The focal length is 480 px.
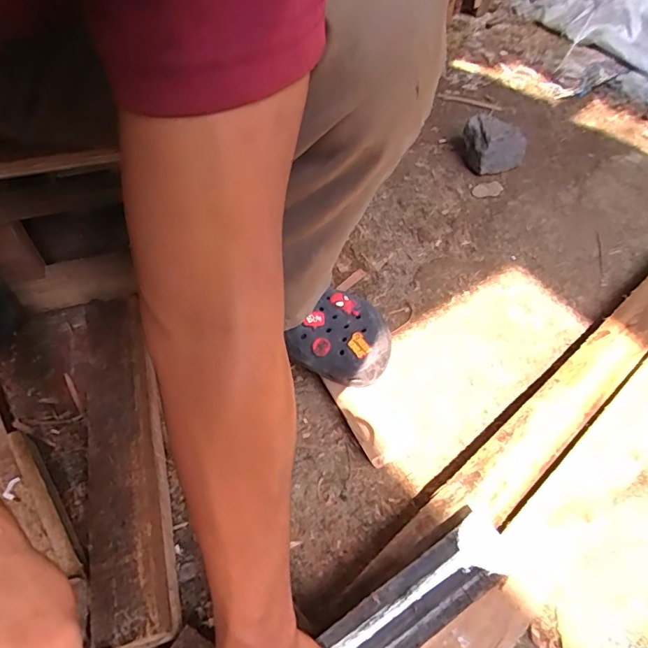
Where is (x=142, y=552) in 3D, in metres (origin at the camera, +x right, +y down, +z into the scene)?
(-0.174, 0.218, 0.455)

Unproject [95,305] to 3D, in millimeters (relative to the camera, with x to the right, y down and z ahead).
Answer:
(-288, -23, 601)

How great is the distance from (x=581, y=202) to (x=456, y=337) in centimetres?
37.4

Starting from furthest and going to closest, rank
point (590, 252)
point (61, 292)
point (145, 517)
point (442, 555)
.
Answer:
point (590, 252) → point (61, 292) → point (145, 517) → point (442, 555)

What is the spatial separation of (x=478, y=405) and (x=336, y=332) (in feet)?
0.688

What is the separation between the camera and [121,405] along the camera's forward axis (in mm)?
534

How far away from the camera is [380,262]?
766 millimetres

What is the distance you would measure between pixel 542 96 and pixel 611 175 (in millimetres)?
273

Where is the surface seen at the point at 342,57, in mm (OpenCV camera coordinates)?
(8, -121, 217)

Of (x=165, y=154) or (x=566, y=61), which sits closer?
(x=165, y=154)

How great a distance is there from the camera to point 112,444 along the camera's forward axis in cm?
51.1

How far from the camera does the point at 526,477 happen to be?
19.92 inches

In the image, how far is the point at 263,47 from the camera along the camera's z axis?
0.168 metres

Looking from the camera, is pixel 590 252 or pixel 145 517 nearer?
pixel 145 517

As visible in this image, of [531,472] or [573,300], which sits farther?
[573,300]

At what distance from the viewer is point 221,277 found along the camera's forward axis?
0.669 feet

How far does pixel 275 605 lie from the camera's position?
0.303m

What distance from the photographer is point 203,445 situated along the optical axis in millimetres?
244

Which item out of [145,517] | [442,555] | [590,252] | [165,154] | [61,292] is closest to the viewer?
[165,154]

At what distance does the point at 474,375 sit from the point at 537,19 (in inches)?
41.74

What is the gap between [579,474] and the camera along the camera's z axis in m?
0.494

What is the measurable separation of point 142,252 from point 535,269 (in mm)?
664

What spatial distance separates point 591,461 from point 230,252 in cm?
47.2
